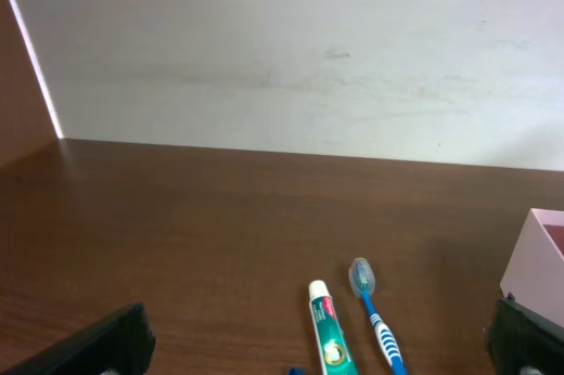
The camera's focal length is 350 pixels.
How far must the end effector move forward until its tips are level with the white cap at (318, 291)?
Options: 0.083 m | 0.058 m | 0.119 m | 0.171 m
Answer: 0.171 m
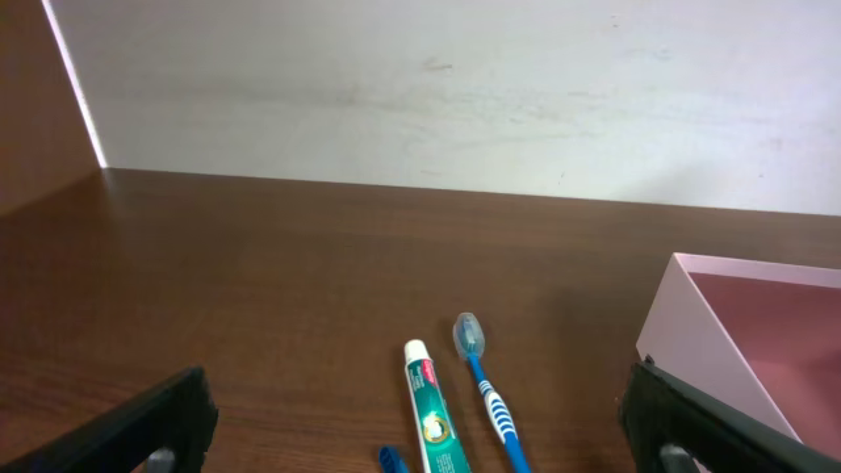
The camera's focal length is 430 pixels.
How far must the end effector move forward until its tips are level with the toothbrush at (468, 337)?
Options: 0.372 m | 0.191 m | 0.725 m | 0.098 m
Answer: 0.191 m
